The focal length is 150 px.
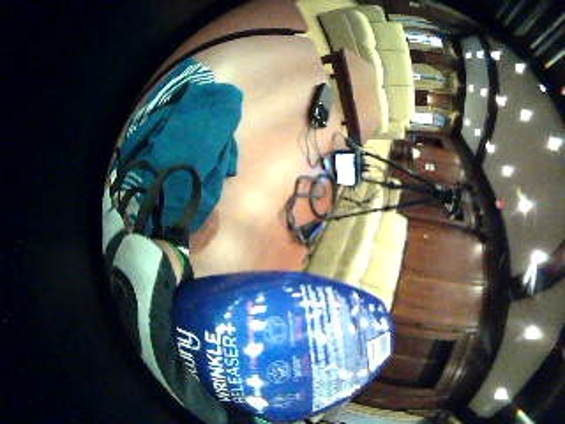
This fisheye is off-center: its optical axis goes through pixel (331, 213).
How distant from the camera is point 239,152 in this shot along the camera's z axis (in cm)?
26.3

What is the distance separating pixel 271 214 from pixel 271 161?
13.1 cm

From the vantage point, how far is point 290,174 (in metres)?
0.369

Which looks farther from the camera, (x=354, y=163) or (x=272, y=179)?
(x=354, y=163)

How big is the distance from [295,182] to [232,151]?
188mm

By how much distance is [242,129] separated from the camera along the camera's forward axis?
260 millimetres

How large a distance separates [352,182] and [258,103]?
0.398m

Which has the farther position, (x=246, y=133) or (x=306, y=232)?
(x=306, y=232)

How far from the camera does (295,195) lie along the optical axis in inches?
14.86

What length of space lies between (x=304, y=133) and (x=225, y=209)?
1.012 ft

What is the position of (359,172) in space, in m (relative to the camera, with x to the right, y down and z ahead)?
(0.098, -0.145, 0.489)

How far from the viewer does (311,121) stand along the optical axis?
1.325 ft

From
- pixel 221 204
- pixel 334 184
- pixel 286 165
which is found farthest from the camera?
pixel 334 184

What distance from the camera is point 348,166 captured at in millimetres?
491

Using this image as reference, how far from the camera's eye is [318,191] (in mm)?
458

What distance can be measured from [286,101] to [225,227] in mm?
382

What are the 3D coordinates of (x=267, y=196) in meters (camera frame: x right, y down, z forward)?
(-0.153, -0.040, 0.325)

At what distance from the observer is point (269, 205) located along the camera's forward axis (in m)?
0.329

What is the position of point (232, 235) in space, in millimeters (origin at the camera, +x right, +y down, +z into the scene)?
(-218, 49, 268)

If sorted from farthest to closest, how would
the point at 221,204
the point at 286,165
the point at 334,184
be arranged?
the point at 334,184 > the point at 286,165 > the point at 221,204

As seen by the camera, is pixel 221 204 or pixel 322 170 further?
pixel 322 170

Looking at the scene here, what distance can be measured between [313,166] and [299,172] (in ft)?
0.190

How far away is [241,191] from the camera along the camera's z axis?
0.909ft
